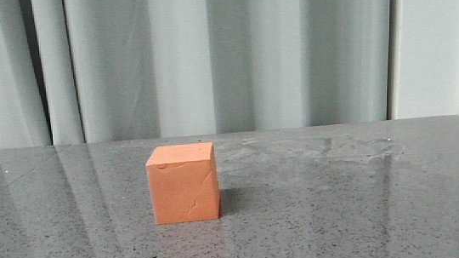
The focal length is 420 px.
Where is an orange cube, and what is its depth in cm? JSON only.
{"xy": [182, 171], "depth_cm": 39.0}
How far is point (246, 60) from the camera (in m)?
0.70
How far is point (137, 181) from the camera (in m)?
0.53
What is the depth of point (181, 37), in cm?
68.6
